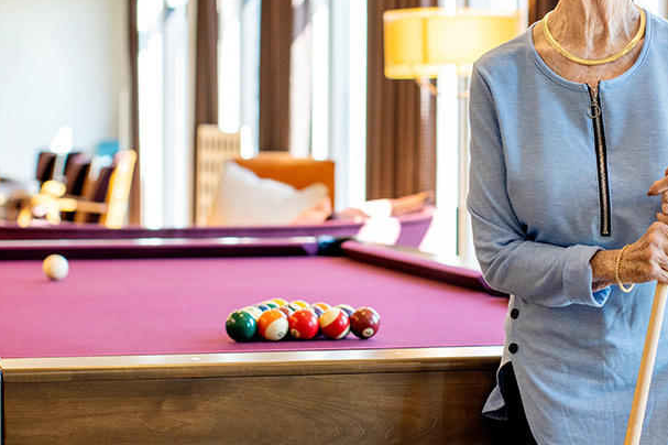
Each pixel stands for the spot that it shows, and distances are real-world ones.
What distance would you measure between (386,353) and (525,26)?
3905 mm

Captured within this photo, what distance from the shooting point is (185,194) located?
41.1 ft

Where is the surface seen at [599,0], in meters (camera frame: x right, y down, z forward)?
(0.35, -0.29, 1.83)

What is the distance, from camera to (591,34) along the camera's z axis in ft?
6.07

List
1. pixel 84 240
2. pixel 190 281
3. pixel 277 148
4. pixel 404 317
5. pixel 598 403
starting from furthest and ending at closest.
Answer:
pixel 277 148 → pixel 84 240 → pixel 190 281 → pixel 404 317 → pixel 598 403

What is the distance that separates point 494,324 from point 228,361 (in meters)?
0.69

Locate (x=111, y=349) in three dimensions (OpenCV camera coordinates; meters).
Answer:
(-0.34, 0.20, 2.22)

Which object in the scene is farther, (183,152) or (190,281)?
(183,152)

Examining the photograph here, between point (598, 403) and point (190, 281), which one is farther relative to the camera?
point (190, 281)

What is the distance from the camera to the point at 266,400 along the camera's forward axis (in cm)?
202

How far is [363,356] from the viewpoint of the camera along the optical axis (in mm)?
2072

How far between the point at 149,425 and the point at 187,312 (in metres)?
0.79

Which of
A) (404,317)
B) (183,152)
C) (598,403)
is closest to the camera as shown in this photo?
(598,403)

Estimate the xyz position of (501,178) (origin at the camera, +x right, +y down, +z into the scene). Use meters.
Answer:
(0.22, -0.06, 1.85)

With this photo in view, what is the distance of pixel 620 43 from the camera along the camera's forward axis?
6.06 feet

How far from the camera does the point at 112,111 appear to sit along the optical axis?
51.8 ft

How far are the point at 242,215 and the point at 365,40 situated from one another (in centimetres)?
150

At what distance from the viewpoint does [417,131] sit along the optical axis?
680 cm

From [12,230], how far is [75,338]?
3163mm

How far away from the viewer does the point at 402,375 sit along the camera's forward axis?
207 cm

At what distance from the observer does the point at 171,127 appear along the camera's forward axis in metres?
12.6

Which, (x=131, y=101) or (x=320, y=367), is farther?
(x=131, y=101)

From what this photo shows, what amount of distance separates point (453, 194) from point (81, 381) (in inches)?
205
